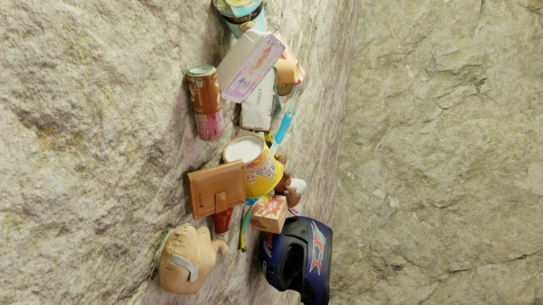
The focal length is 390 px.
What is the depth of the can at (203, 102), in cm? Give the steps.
Opposite edges: (200, 65), (212, 140)
Real size ≈ 15.4 cm
Size in the image = sqrt((212 - 200)^2 + (140 - 65)^2) = 76 px
Depth = focal length * real size / size in the image = 390 * 15.4 / 76 = 79.0 cm
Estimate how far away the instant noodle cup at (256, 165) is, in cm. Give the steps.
Opposite edges: (236, 137), (270, 191)
Real size ≈ 16.1 cm
Size in the image = sqrt((270 - 236)^2 + (191 - 137)^2) = 64 px
Depth = focal length * real size / size in the image = 390 * 16.1 / 64 = 98.1 cm
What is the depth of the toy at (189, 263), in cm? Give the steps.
Opposite edges: (208, 228), (163, 289)
Real size ≈ 15.6 cm
Size in the image = sqrt((208 - 163)^2 + (289 - 228)^2) = 76 px
Depth = focal length * real size / size in the image = 390 * 15.6 / 76 = 80.1 cm
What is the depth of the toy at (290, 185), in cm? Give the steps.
Opposite edges: (279, 155), (298, 215)
Real size ≈ 20.5 cm
Size in the image = sqrt((298 - 279)^2 + (215 - 155)^2) = 63 px
Depth = focal length * real size / size in the image = 390 * 20.5 / 63 = 126.9 cm
